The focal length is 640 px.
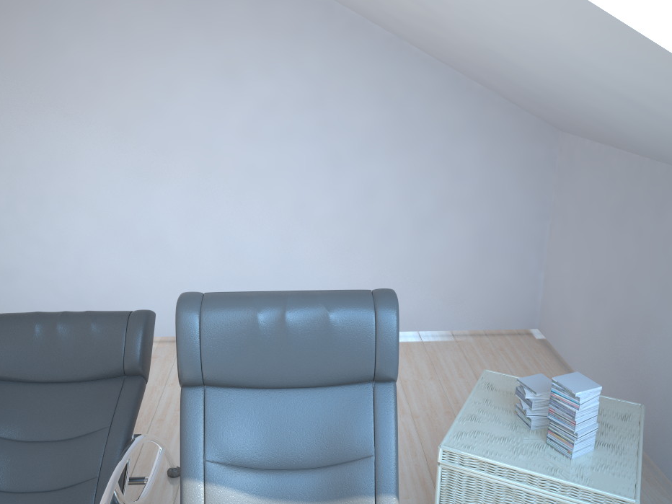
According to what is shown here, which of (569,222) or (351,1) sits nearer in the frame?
(351,1)

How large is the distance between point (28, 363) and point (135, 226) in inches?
72.5

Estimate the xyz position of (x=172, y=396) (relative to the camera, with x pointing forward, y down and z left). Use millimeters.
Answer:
(3897, 889, 1002)

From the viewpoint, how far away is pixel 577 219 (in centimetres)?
410

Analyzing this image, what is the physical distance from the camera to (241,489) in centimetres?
198

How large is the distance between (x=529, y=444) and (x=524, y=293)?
87.8 inches

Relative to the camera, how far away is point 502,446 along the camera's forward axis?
8.47 feet

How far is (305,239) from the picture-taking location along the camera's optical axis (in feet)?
14.7

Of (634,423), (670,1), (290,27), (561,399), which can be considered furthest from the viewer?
(290,27)

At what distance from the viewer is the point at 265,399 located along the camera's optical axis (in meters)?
2.10

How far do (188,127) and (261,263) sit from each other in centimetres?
104

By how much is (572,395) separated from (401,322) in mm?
2302

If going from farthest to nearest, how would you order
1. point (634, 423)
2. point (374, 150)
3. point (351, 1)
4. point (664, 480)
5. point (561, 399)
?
point (374, 150)
point (351, 1)
point (664, 480)
point (634, 423)
point (561, 399)

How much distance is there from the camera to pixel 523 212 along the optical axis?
14.8ft

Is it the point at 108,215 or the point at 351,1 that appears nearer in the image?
the point at 351,1

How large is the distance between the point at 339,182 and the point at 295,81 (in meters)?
0.73

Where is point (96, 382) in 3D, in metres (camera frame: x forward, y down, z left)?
(2.65, 0.54, 1.00)

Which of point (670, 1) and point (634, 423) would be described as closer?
point (670, 1)

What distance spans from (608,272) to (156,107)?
117 inches

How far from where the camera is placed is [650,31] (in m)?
1.36

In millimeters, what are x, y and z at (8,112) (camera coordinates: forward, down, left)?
(4080, -896, 2101)

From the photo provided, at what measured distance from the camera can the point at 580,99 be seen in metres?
2.61

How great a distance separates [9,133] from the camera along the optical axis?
4.12m
